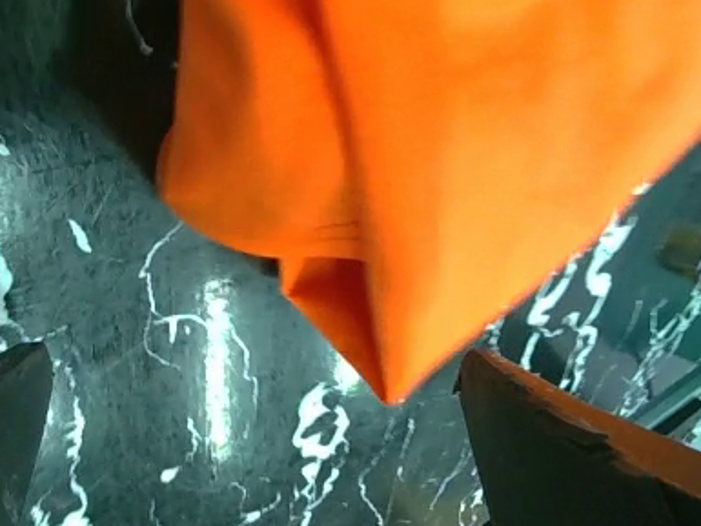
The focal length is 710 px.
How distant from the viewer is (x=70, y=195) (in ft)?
0.46

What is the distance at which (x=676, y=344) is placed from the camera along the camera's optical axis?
510 mm

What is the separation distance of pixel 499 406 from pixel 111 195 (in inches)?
3.52

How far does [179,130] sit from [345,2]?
0.04 m

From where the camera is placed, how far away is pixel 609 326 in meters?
0.40

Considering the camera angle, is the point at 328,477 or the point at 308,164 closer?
the point at 308,164

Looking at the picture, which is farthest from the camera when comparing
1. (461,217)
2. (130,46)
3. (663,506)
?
(461,217)

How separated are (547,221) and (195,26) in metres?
0.10

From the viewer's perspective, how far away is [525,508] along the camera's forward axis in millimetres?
118

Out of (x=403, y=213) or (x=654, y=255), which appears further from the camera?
(x=654, y=255)

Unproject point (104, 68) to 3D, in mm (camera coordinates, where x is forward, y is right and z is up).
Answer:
(133, -48, 38)

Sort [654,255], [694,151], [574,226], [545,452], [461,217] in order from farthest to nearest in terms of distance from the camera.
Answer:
1. [654,255]
2. [694,151]
3. [574,226]
4. [461,217]
5. [545,452]

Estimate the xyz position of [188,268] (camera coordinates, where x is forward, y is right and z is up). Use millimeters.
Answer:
(174, -41, -1)

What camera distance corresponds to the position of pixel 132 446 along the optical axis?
7.66 inches

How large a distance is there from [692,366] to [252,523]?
431 millimetres

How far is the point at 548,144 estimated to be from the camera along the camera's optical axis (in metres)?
0.17

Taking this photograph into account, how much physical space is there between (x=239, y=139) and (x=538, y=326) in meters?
0.23

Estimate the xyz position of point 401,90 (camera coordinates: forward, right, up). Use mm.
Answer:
(136, 9, 33)

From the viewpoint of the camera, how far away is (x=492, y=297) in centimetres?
18.9

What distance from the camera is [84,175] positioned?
0.465 ft

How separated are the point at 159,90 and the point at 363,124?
43 mm

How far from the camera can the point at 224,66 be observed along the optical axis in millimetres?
126

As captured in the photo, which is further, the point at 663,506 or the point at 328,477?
the point at 328,477
